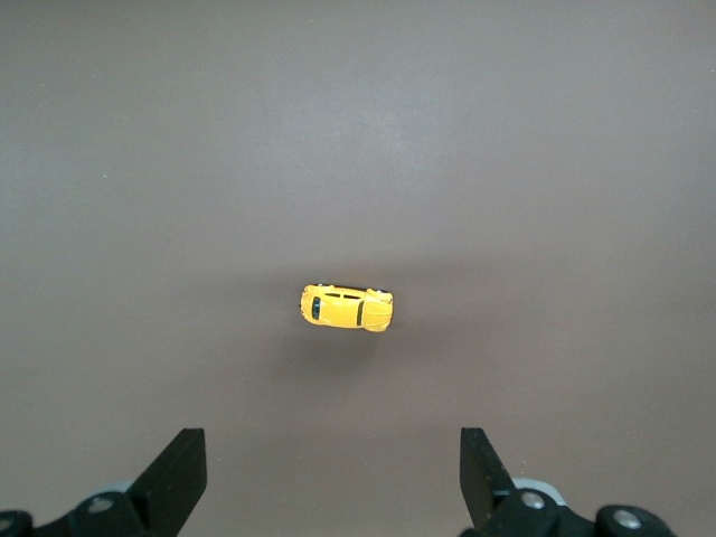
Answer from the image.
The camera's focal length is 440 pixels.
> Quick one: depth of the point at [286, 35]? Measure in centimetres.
around 46.3 centimetres
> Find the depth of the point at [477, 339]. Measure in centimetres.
around 52.3 centimetres
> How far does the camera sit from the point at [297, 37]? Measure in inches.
around 18.2 inches
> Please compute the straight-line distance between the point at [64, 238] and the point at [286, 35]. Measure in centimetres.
around 34.6 centimetres
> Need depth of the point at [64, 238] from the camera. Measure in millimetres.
around 502 millimetres
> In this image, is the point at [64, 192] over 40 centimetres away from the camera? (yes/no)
yes
